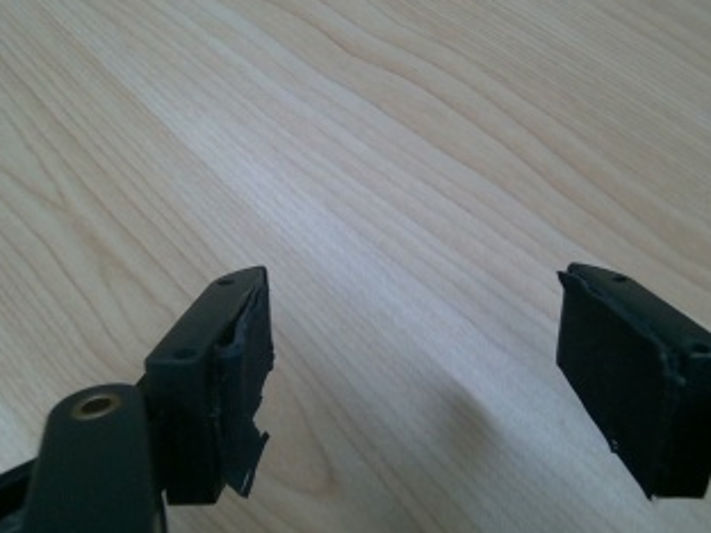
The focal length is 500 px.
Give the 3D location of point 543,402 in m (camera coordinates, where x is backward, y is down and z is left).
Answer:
(-0.128, 0.036, -0.050)

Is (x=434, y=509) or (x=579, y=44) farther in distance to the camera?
(x=579, y=44)

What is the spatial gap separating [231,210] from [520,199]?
9.0 centimetres

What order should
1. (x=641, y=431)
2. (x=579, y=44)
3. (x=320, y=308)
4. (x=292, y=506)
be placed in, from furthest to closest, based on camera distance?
(x=579, y=44) → (x=320, y=308) → (x=292, y=506) → (x=641, y=431)

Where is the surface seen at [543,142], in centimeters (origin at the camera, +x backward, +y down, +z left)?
(-17.0, -4.4, -6.6)

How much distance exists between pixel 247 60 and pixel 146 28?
1.48 inches

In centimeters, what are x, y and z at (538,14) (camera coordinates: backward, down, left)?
(-20.4, -10.6, -7.7)

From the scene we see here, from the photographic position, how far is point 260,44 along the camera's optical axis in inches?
7.02

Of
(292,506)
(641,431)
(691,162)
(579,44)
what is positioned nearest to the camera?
(641,431)

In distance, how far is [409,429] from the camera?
12.2cm

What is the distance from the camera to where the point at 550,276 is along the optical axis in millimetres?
146

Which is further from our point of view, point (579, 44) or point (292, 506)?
point (579, 44)

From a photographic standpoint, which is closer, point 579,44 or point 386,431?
point 386,431

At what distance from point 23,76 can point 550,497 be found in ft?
0.644

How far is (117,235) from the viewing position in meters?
0.137

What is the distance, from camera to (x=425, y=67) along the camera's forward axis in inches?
7.14

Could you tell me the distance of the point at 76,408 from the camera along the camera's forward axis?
0.213 feet

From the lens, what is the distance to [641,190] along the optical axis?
0.541 ft

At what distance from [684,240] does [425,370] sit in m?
0.100

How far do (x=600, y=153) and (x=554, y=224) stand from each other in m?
0.039

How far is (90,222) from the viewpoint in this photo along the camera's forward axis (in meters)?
0.138

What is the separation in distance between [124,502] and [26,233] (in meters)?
0.111

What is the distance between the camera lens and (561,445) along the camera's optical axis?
4.87 inches
